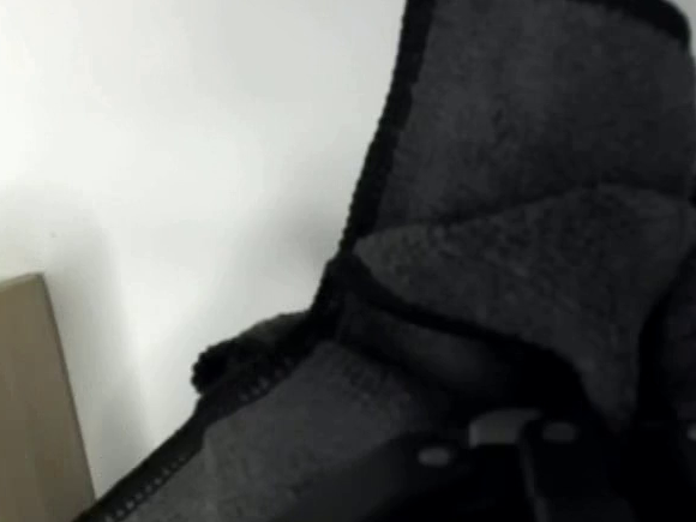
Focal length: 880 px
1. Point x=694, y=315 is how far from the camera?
Approximately 14.0 centimeters.
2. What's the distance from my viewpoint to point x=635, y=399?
Approximately 13.5 centimeters.
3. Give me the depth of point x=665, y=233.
Approximately 14.1 centimeters.
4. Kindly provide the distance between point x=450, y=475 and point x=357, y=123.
Approximately 11.5 centimeters.
